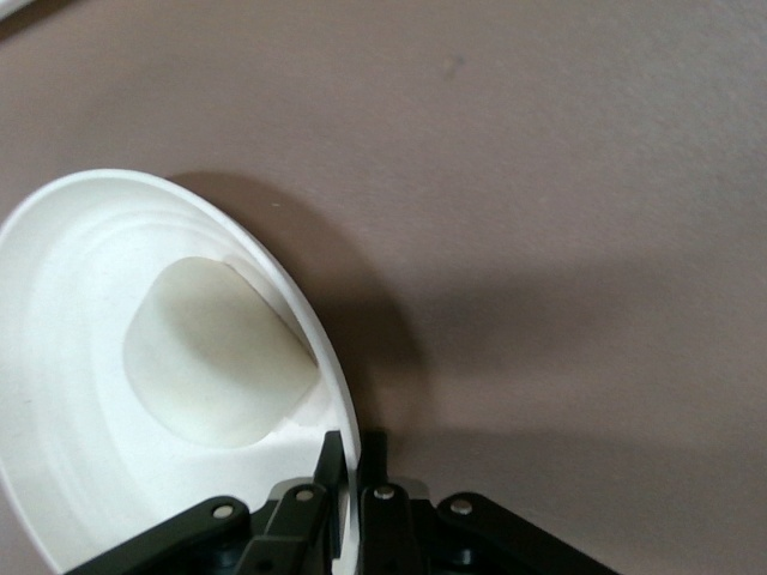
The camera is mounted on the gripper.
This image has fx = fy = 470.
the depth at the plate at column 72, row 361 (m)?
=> Roughly 0.217 meters
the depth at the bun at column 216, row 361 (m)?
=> Roughly 0.161 meters
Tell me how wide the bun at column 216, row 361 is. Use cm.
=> Roughly 7.0 centimeters
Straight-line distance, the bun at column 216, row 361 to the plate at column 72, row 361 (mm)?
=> Roughly 106 millimeters
